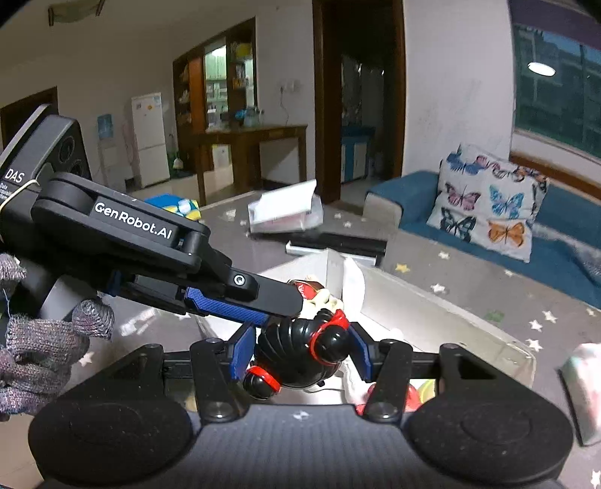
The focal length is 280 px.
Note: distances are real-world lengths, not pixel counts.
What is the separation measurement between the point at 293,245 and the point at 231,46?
3.515 m

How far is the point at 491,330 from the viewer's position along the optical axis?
219 millimetres

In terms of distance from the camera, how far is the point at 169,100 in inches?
148.36

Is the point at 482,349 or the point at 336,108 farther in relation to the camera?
the point at 336,108

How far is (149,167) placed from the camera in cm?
370.6

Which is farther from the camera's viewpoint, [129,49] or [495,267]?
[129,49]

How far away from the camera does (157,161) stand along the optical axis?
376.9 cm

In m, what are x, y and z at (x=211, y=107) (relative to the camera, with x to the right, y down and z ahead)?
(-1.416, -2.458, 3.858)

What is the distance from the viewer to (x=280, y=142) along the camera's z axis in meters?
2.651

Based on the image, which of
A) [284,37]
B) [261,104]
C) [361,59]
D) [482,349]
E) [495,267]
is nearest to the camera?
[482,349]

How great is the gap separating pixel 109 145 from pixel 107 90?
3.010 ft

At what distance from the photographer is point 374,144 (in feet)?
11.197

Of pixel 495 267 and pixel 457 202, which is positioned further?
pixel 457 202

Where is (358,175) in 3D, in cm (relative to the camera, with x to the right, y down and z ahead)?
(75.3, -108.6, 338.0)

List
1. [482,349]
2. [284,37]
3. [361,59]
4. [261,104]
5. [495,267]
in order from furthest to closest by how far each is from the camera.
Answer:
[361,59]
[261,104]
[284,37]
[495,267]
[482,349]

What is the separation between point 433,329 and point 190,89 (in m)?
4.693

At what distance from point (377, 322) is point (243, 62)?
3620 mm

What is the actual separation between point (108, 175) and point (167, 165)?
39.73 inches

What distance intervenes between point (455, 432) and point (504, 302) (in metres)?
0.428

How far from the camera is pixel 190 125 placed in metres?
3.865

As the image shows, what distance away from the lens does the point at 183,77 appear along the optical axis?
11.667ft

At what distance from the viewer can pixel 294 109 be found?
2419 mm

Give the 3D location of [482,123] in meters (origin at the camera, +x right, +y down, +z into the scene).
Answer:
(1.211, -0.907, 1.392)
